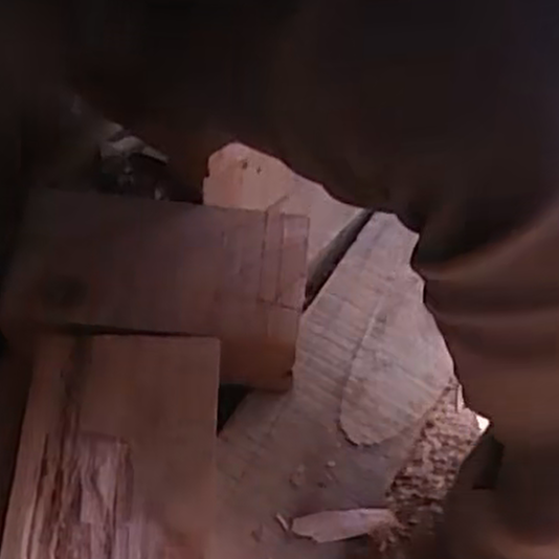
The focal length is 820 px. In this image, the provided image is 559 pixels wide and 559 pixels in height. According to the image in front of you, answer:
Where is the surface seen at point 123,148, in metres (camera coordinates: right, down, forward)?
(-0.142, -0.117, 0.746)

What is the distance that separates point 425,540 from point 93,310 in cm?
29.4

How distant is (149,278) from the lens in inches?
21.98

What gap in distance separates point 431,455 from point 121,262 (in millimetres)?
275

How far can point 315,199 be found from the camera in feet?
2.258

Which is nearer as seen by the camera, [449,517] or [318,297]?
[449,517]

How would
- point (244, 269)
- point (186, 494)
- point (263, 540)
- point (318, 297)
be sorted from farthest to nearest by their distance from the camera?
point (318, 297) > point (244, 269) > point (263, 540) > point (186, 494)

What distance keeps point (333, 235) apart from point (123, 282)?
0.682 ft

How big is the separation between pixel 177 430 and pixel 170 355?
2.10 inches

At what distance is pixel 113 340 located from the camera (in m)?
0.517

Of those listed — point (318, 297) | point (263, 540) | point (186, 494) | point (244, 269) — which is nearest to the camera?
point (186, 494)

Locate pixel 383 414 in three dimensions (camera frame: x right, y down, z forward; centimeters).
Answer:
(7.4, 9.7, 58.8)

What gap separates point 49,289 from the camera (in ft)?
1.752

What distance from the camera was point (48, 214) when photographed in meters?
0.573

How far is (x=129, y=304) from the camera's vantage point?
1.779 feet

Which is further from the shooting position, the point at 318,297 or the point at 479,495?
the point at 318,297

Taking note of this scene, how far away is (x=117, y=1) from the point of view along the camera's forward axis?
1.471 ft

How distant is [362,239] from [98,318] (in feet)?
0.816

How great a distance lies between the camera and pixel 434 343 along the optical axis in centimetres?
62.6

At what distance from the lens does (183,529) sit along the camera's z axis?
454mm

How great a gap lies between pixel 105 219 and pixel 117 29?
0.154m

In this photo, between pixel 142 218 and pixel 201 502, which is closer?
pixel 201 502

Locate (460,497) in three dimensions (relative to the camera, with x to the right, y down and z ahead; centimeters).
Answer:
(11.8, 14.4, 53.7)
